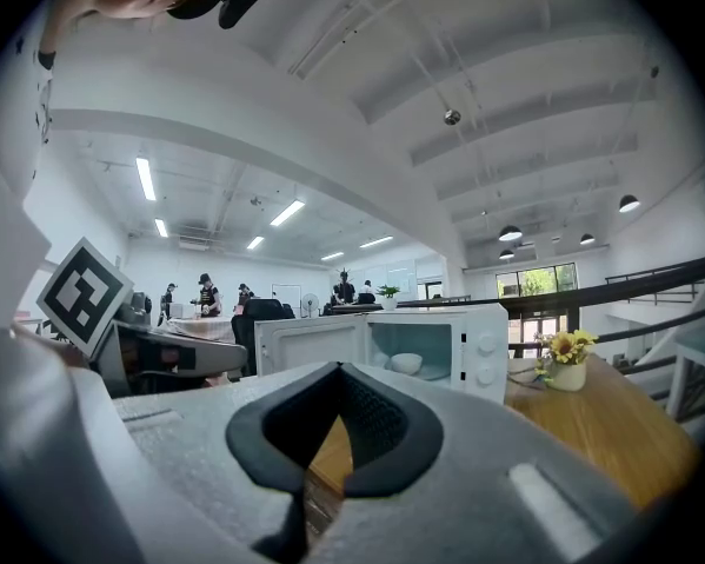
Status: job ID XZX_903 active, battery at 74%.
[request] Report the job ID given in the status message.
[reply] The job ID is XZX_903.
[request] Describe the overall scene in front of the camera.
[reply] A gripper with dark fingers faces a wooden table with a small white microwave, its door open, and a pot of yellow flowers. Behind it is a large, bright room with white walls, a high ceiling and hanging lamps. Several people are standing in the background on the left.
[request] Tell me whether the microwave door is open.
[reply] Yes, it's open.
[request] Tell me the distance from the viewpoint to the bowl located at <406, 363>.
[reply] 0.54 m
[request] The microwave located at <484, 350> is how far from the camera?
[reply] 0.35 m
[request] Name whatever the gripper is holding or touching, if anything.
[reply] Nothing.
